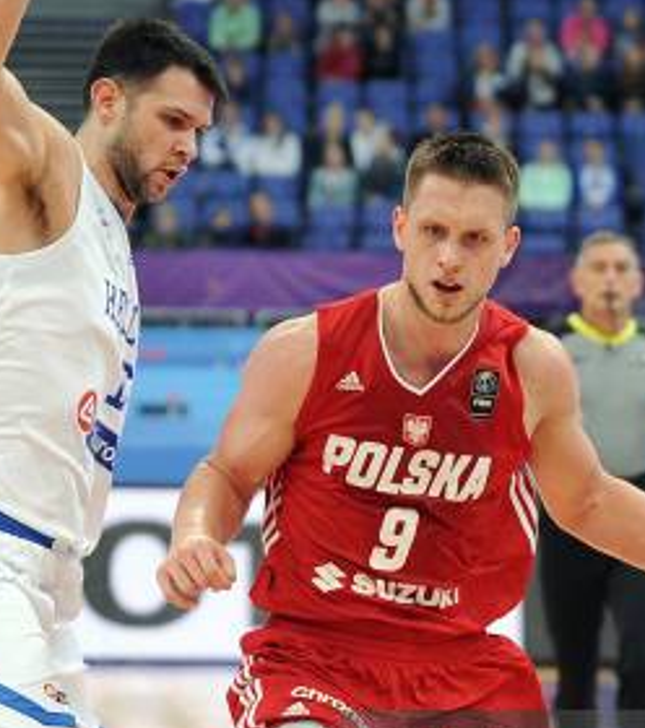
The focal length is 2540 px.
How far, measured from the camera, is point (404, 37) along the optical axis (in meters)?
23.1

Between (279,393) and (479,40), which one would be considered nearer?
(279,393)

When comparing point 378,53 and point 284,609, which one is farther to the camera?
point 378,53

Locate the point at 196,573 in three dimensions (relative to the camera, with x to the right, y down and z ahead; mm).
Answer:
(-199, 330, 3997)

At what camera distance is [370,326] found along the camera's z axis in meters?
4.62

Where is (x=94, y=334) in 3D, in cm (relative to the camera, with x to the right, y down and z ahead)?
(-41, -5, 454)

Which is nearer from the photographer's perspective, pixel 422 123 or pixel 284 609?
pixel 284 609

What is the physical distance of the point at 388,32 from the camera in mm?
22658

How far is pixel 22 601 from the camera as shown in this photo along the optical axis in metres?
4.39

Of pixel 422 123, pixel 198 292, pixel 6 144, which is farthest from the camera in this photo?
pixel 422 123

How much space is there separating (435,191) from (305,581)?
0.74 metres

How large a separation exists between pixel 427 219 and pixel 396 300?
0.25 m

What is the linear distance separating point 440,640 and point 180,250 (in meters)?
14.0

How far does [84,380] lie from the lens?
4537 mm

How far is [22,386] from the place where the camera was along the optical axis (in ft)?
14.8

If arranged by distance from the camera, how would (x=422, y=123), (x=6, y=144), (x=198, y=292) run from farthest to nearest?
(x=422, y=123), (x=198, y=292), (x=6, y=144)

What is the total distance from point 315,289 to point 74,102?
6.76 metres

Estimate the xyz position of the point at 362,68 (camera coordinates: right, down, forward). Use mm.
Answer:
(354, -2596, 22619)

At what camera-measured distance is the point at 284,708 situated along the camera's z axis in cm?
434

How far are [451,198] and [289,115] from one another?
17709 millimetres

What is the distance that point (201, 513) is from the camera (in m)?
4.31

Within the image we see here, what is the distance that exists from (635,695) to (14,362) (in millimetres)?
4849

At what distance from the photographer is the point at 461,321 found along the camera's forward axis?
460 cm
